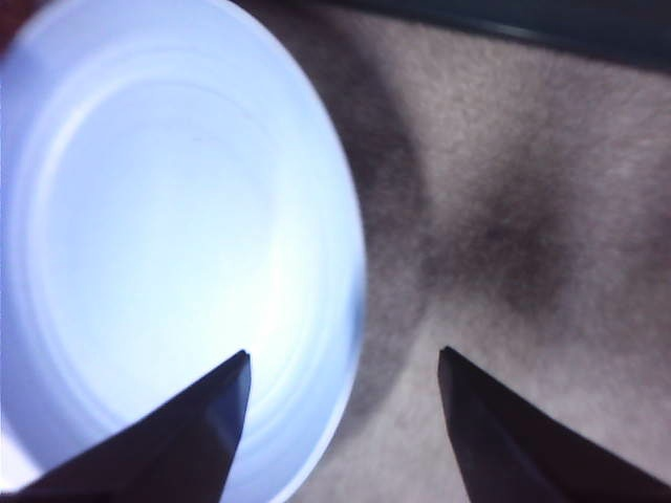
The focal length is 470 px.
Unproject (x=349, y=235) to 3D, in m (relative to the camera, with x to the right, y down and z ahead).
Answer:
(0.002, -0.005, 0.157)

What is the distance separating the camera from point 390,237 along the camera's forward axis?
156 millimetres

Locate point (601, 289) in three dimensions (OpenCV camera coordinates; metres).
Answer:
(0.071, 0.011, 0.131)

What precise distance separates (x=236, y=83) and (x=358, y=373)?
0.367ft

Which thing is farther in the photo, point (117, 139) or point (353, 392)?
point (117, 139)

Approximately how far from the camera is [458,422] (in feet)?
0.340

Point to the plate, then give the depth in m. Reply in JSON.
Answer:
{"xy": [158, 241], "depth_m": 0.193}

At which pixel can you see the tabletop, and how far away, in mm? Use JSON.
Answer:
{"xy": [524, 253], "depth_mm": 139}

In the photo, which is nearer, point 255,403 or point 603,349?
point 603,349

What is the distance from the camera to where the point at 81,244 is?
209mm

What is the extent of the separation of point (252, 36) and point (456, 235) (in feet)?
0.304

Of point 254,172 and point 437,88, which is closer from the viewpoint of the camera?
point 437,88

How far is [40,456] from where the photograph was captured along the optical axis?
190 millimetres

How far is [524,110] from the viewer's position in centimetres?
13.7

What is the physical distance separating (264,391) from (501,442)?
0.363 ft

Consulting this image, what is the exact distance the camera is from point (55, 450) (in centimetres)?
19.2

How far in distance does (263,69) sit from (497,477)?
14.0cm

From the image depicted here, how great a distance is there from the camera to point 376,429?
0.531 ft

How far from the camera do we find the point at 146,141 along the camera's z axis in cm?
19.3
